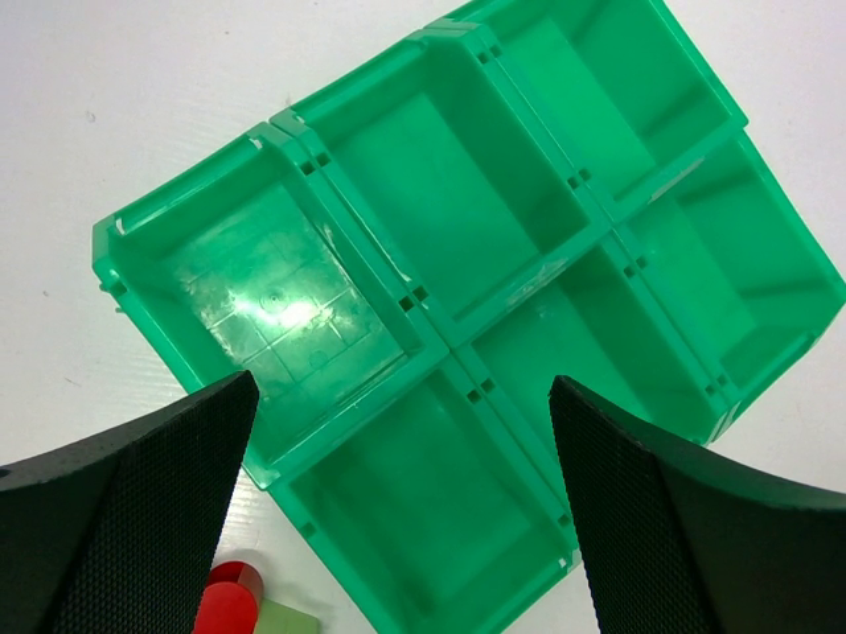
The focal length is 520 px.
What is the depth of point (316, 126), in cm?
31.9
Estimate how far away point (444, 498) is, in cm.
35.5
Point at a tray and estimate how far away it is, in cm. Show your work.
Position in the image: (436, 325)
Opposite edges: (244, 469), (727, 94)
Apparent span = √((727 - 244)² + (469 - 94)²) = 611 px
Actual span ≈ 35.6 cm
Depth = focal length · actual span / apparent span = 520 · 35.6 / 611 = 30.3 cm
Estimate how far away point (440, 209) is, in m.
0.363
